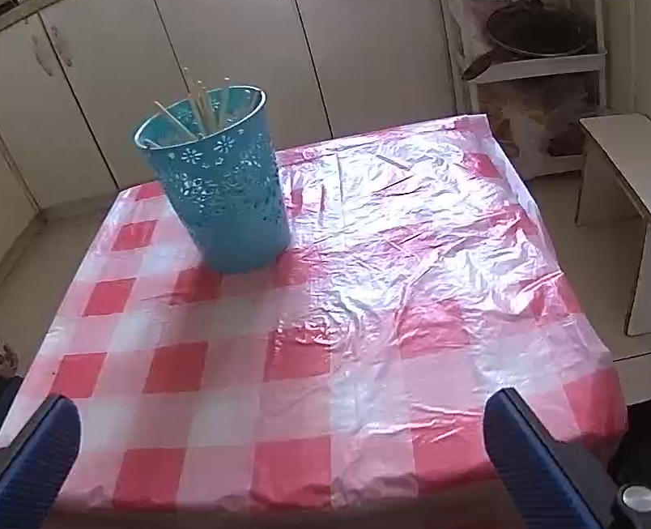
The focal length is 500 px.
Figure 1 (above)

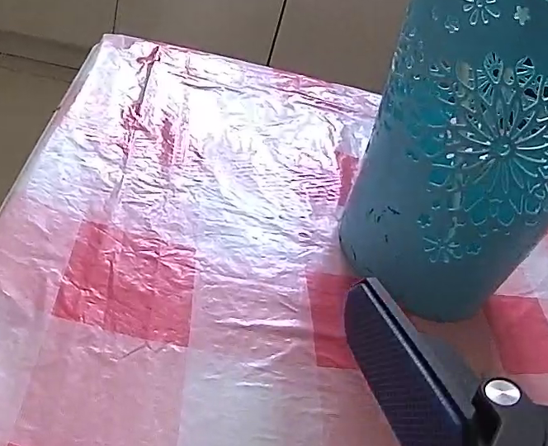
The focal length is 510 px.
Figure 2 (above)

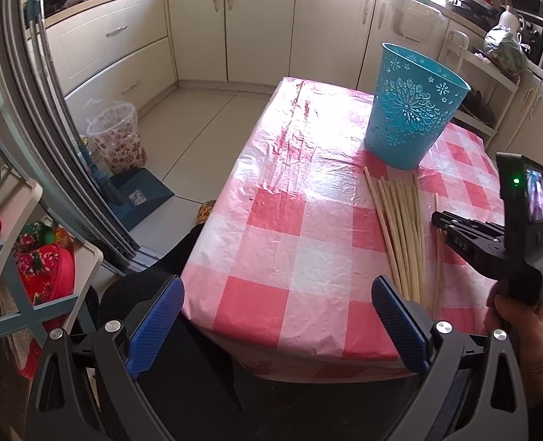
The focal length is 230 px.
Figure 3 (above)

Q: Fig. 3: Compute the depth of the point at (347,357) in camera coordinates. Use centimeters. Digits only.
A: 16.8
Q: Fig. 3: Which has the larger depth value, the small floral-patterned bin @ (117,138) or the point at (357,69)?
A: point at (357,69)
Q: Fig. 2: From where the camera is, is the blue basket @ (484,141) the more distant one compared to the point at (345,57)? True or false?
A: false
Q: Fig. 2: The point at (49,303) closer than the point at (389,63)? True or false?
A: true
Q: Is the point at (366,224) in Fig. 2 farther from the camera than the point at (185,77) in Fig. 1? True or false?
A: false
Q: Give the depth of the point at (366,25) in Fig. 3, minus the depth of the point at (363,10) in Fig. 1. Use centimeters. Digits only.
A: -45.4
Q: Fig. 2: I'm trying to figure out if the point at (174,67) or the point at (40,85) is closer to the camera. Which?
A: point at (174,67)
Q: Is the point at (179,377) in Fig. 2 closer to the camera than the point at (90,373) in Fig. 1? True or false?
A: true
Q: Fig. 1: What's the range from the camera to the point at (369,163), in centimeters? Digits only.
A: 62.0
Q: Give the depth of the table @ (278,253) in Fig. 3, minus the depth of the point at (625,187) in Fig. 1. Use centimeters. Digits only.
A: -53.9
